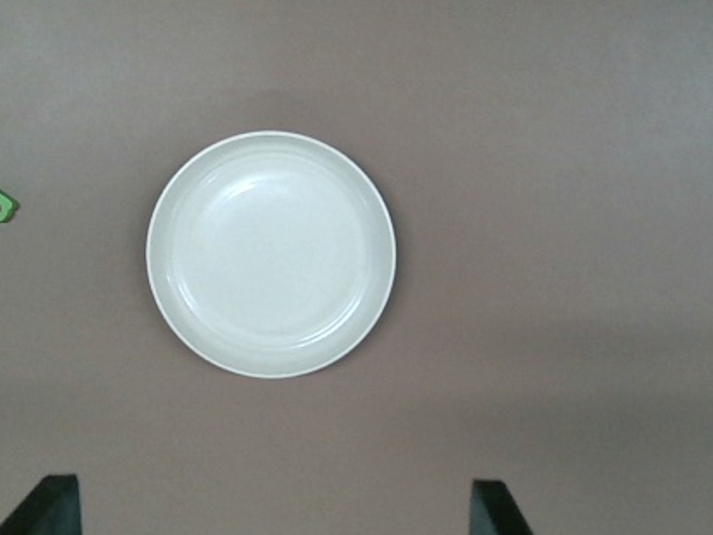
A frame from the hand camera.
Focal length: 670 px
**Is the beige plate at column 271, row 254 within 2 in of the gripper's line of approach?**
Yep

**Looking down the gripper's axis, how far ahead of the tips is the beige plate? Tell me briefly.**
15.3 in in the pointing direction.

